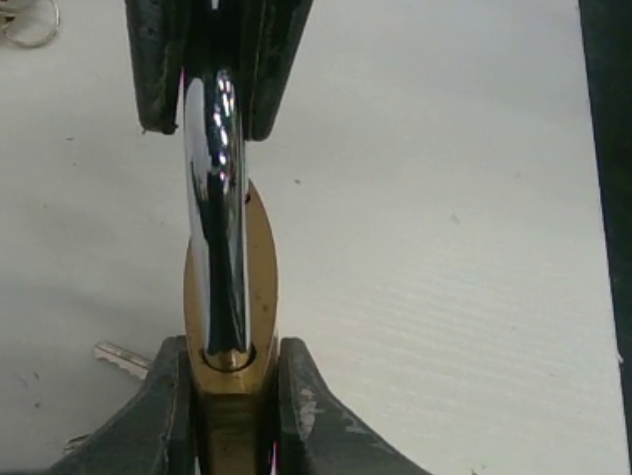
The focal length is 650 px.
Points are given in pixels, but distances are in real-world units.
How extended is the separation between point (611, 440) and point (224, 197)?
0.500 ft

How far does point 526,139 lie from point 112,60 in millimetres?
156

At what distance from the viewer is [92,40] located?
0.241 meters

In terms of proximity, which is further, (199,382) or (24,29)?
(24,29)

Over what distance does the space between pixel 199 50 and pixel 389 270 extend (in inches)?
5.27

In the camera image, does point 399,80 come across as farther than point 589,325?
Yes

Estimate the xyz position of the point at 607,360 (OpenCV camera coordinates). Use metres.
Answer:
(0.087, 0.037, 0.203)

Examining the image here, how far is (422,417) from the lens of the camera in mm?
182

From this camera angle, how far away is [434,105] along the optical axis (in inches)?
9.94

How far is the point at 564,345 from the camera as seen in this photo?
20.3cm

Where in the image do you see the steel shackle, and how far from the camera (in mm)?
(210, 185), 87 mm

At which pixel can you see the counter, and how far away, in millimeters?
(457, 200), 228 millimeters

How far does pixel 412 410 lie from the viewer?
0.598 ft

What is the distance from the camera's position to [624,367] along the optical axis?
0.222 meters

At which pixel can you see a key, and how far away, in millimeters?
(124, 357), 175 millimeters

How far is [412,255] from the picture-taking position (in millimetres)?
212

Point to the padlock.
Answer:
(257, 277)

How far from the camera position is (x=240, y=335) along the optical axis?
0.098m

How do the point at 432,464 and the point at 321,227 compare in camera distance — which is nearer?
the point at 432,464

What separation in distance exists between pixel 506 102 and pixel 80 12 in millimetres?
168

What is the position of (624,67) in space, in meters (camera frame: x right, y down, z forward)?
(0.139, -0.077, 0.311)
